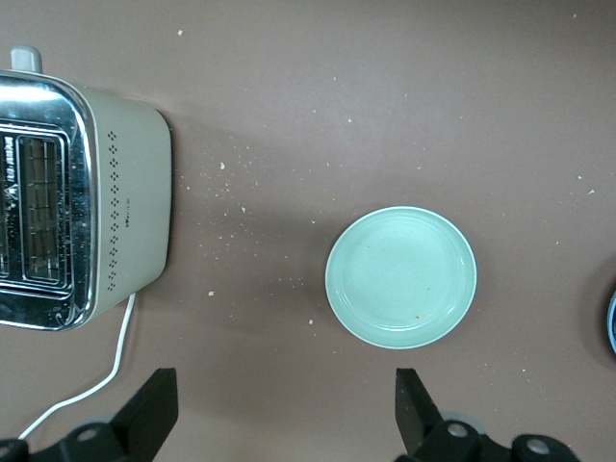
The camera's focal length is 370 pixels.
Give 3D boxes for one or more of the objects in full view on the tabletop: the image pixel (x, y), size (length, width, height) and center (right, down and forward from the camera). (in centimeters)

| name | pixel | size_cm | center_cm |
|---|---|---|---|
| mint green plate | [397, 277] | [19.6, 19.5, 1.7] | [12.6, 6.7, 51.1] |

